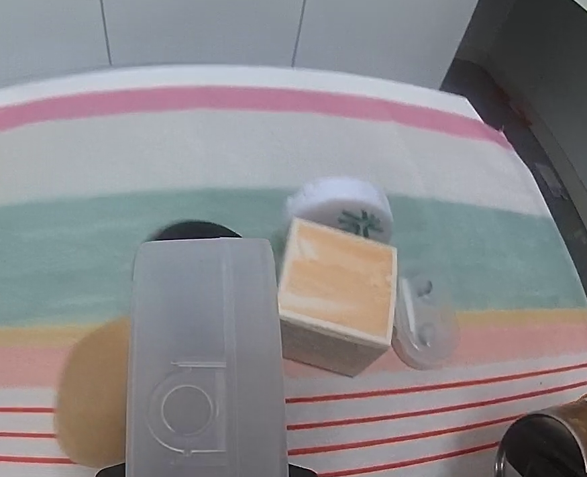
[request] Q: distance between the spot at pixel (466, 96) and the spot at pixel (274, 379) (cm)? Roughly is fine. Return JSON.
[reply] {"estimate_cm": 157}
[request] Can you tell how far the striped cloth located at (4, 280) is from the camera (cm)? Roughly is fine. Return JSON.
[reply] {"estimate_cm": 18}
